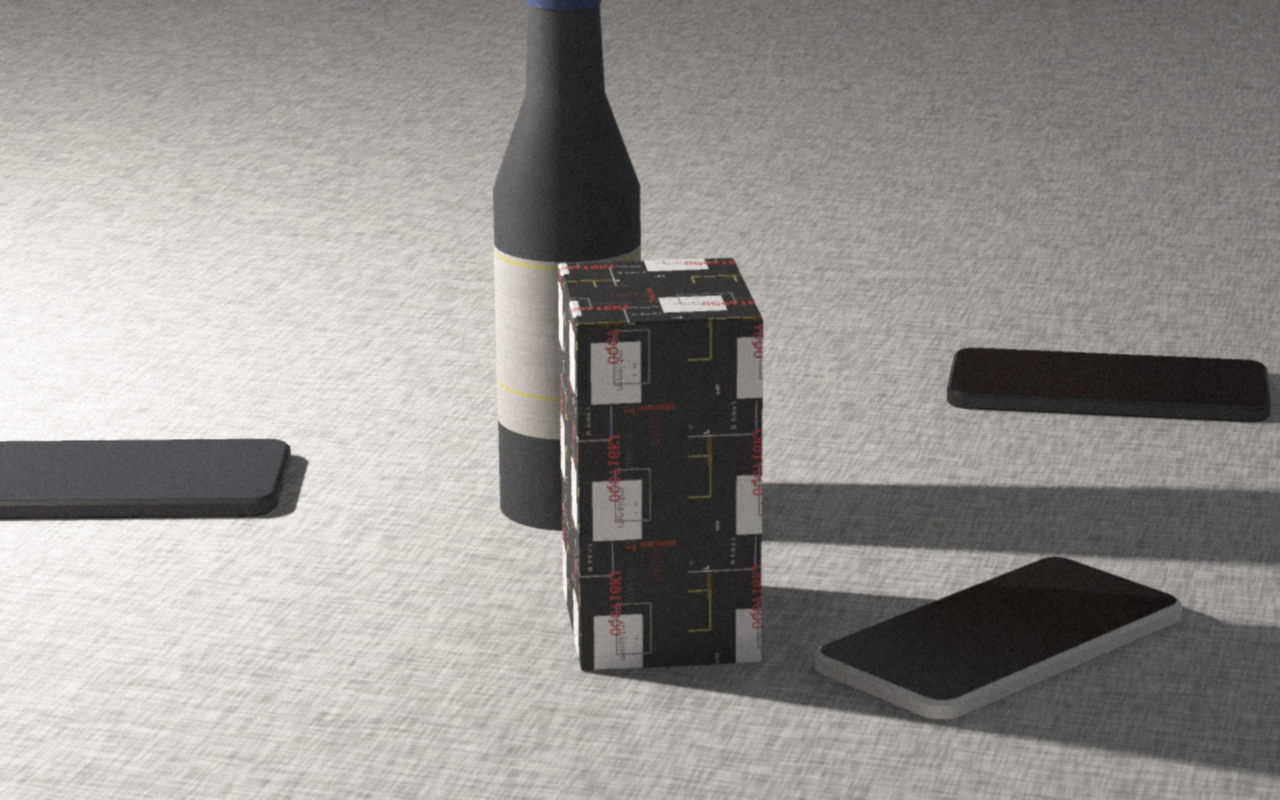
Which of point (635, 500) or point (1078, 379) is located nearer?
point (635, 500)

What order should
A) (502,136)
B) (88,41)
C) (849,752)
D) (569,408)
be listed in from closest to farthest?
(849,752) < (569,408) < (502,136) < (88,41)

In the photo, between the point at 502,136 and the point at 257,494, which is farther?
the point at 502,136

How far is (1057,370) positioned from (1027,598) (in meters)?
0.28

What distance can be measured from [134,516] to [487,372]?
235 millimetres

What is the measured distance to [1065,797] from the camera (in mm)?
1001

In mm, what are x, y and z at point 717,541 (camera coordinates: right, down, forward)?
(28, 51, 1089)

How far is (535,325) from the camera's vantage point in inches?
47.54

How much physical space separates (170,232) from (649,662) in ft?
2.14

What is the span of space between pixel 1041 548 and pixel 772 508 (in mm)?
117

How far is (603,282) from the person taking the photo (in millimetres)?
1105

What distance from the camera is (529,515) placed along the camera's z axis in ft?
4.06

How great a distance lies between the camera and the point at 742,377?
1070 millimetres

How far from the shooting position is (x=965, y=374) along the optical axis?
1.40 m

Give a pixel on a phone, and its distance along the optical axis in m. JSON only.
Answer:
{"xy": [1109, 384], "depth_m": 1.382}

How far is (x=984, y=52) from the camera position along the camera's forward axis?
2.09 m

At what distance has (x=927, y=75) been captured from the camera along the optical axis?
79.78 inches

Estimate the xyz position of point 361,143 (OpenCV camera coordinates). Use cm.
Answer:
(-17.2, -15.9, 185.7)
